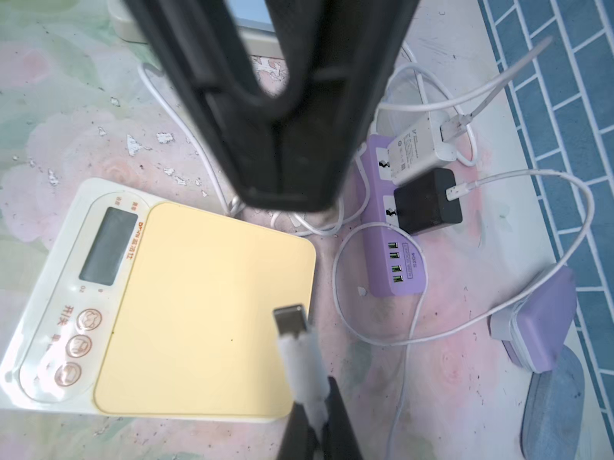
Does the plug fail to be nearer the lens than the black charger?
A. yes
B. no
B
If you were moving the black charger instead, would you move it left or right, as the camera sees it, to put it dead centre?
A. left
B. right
A
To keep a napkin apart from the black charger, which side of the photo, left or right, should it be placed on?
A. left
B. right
A
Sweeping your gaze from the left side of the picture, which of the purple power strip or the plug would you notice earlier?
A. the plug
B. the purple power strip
A
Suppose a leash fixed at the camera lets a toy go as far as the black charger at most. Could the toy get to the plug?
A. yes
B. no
A
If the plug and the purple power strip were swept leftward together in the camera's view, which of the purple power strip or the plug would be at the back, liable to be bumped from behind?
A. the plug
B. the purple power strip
B
